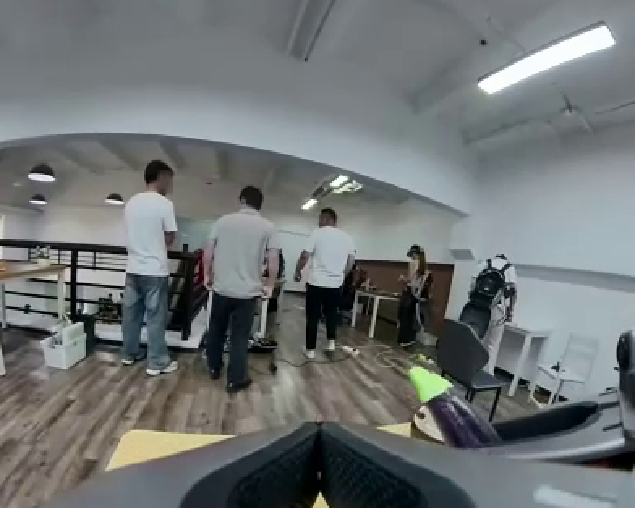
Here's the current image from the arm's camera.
1. Which object has the greater depth, the spot at pixel (174, 392) or the spot at pixel (289, 325)?
The spot at pixel (289, 325).
2. Depth estimate for the spot at pixel (485, 279), please. Measure in metres.
2.29 meters.
3. Point to any table, then give the depth in metres.
(154, 448), 0.24 meters
